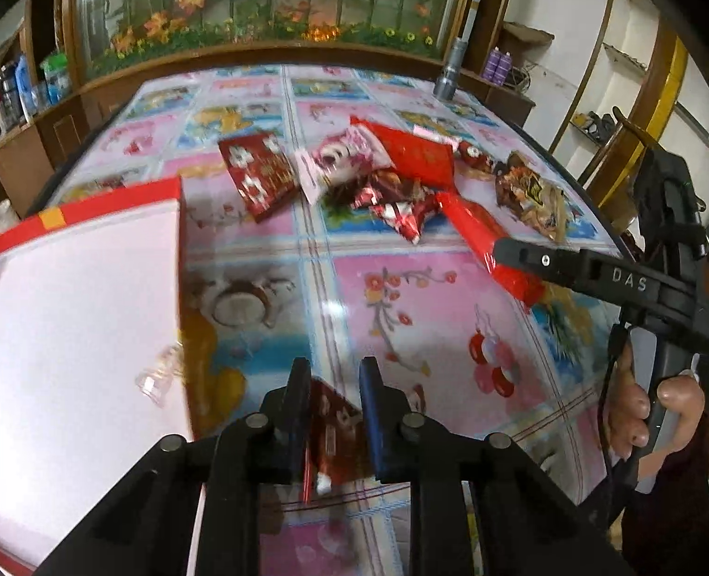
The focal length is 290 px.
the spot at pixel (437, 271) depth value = 7.7 inches
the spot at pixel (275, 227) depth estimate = 7.5 inches
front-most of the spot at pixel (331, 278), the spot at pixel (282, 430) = The spot at pixel (282, 430)
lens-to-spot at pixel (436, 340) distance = 6.4 inches
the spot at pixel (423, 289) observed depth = 7.2 inches
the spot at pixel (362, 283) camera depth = 7.0 inches
